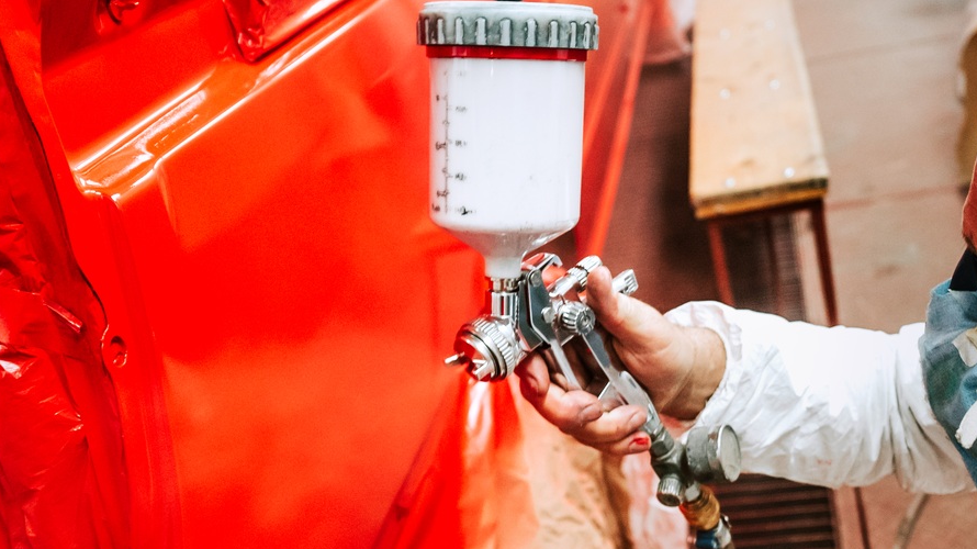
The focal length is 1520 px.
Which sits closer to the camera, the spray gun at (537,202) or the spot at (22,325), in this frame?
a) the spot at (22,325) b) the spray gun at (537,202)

a

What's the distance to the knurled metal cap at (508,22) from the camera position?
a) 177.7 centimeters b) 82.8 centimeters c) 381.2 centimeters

b

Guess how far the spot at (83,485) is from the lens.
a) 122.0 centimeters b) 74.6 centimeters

b

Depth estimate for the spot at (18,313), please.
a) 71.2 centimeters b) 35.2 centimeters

a

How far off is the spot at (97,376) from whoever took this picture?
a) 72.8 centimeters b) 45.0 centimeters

a

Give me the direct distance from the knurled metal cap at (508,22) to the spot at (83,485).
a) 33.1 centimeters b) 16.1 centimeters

a

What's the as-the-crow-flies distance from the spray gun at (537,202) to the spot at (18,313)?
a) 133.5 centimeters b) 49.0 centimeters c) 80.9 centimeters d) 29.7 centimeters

d

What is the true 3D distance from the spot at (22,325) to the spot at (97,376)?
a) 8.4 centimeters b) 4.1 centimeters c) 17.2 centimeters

b

